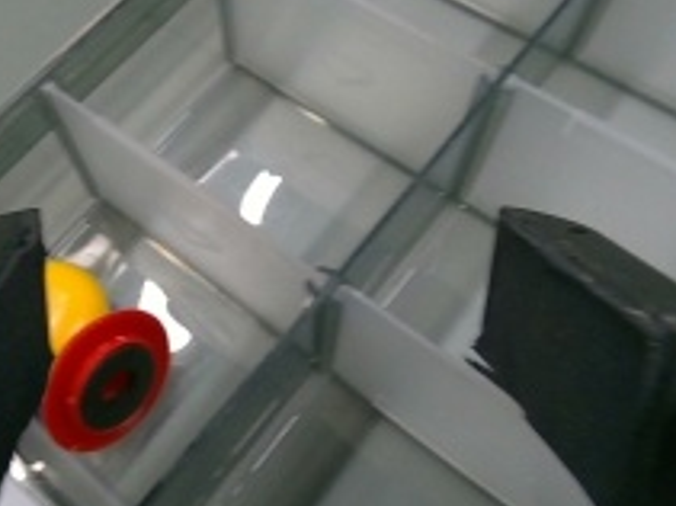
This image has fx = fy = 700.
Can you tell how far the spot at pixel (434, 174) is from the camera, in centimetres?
approximately 12.4 centimetres
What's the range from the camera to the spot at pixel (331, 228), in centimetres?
approximately 15.7 centimetres
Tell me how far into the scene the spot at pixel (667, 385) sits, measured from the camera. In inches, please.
approximately 2.6 inches
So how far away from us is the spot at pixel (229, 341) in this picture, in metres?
approximately 0.144 metres
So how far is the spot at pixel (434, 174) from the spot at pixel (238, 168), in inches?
approximately 2.2 inches
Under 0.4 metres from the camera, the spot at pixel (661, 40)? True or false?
true
